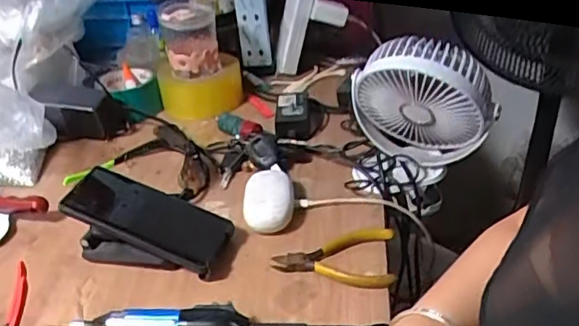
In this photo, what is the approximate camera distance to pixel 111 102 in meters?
0.88

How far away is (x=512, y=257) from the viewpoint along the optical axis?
0.35 m

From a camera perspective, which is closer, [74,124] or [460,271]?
[460,271]

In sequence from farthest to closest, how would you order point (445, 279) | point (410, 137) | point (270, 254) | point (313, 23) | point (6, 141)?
point (313, 23) → point (6, 141) → point (410, 137) → point (270, 254) → point (445, 279)

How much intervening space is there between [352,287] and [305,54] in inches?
21.23

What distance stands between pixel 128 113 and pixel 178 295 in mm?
403

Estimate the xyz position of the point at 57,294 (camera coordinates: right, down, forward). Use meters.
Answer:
(-0.239, 0.136, 0.583)

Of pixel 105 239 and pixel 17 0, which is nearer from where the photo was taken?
pixel 105 239

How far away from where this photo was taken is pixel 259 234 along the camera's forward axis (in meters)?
0.62

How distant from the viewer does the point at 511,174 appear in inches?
56.88

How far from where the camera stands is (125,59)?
1129 mm

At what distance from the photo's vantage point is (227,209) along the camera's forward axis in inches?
28.03

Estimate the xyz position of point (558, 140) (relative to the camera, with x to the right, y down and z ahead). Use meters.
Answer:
(0.532, -0.044, 1.115)

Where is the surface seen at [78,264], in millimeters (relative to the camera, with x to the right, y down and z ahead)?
(-229, 110, 612)

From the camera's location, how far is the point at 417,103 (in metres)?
0.63

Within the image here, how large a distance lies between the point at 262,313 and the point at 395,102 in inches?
11.03

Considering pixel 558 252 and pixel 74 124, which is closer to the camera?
pixel 558 252

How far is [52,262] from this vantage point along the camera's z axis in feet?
2.03

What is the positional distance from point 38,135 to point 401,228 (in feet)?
1.59

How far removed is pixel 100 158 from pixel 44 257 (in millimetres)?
260

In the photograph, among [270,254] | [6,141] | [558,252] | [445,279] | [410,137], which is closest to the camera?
[558,252]

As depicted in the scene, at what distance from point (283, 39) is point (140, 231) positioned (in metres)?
0.48

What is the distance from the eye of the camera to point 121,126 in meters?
0.90
